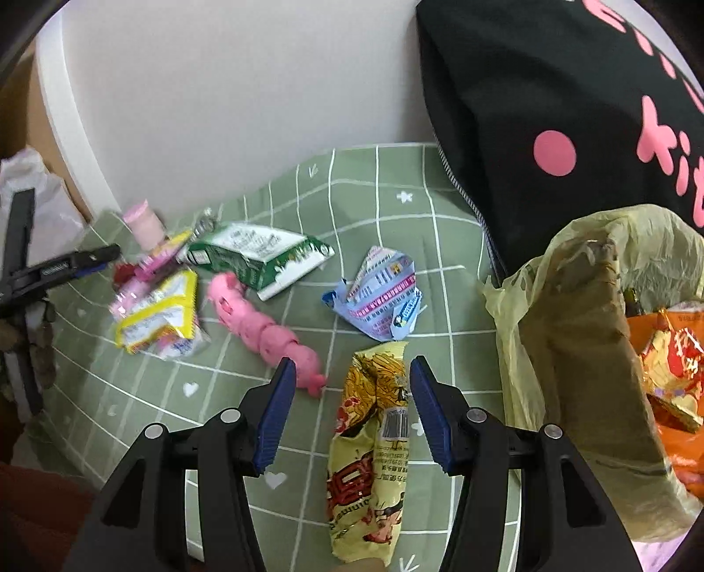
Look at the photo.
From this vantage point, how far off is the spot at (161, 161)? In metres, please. 0.295 meters
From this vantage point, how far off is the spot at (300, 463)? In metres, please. 0.158 meters
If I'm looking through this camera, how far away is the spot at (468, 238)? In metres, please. 0.204 meters
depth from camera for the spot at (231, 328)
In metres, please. 0.215 meters
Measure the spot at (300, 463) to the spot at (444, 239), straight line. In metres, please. 0.195 meters
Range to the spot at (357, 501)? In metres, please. 0.133 meters
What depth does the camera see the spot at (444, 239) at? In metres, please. 0.202 meters
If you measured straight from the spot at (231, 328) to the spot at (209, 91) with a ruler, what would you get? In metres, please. 0.280 meters
